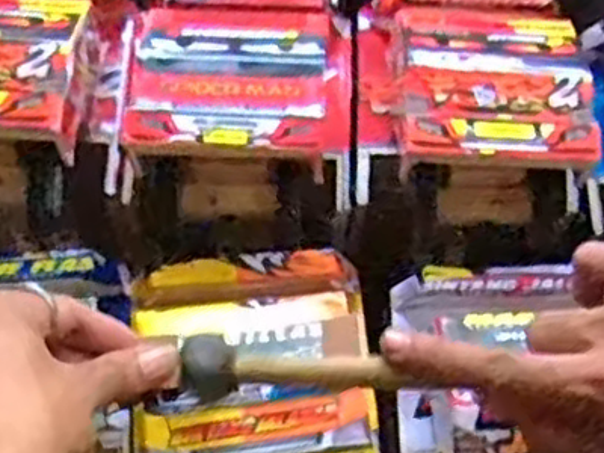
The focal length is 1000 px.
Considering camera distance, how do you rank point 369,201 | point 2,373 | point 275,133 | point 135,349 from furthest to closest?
point 369,201 > point 275,133 > point 135,349 > point 2,373

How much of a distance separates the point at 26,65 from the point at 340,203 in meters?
0.19

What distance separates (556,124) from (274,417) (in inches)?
8.12

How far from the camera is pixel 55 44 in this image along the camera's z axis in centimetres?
52.1

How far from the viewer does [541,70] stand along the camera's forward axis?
0.52 metres

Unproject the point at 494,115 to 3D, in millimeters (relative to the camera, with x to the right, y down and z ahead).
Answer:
(98, -57, 505)

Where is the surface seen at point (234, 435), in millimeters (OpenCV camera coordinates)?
(-30, 93, 442)

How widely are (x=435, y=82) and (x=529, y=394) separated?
0.19 meters

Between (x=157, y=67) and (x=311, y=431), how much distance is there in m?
0.20

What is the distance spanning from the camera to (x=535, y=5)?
1.940ft

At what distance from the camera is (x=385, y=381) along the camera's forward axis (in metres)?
0.41

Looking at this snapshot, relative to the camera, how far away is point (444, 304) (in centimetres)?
52.9

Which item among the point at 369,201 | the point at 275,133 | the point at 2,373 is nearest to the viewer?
the point at 2,373

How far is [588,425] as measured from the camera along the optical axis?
388 millimetres

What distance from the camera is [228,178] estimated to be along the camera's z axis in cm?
52.7

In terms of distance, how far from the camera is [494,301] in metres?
0.52

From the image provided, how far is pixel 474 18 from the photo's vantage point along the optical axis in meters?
0.56

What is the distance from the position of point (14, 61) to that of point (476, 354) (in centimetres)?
28.1

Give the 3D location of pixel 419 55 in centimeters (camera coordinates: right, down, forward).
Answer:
(6.1, -8.9, 51.7)

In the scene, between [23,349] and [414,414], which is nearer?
[23,349]

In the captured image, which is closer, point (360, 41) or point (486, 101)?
point (486, 101)

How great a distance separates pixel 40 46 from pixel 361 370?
0.25m

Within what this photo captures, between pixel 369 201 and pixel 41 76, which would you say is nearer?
pixel 41 76
